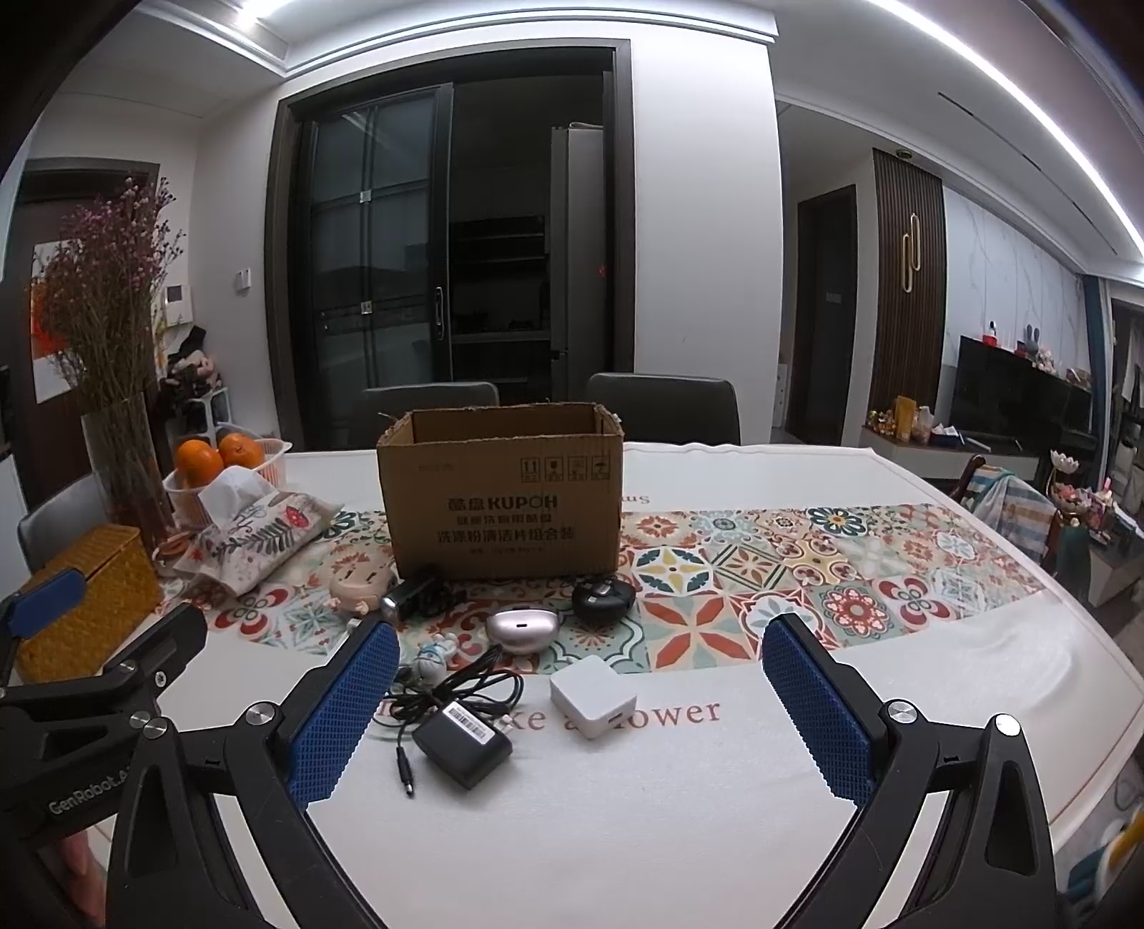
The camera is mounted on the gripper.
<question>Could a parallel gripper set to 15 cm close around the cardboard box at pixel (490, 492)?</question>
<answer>No</answer>
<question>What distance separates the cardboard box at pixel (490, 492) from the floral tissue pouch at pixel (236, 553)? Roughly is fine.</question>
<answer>31 cm</answer>
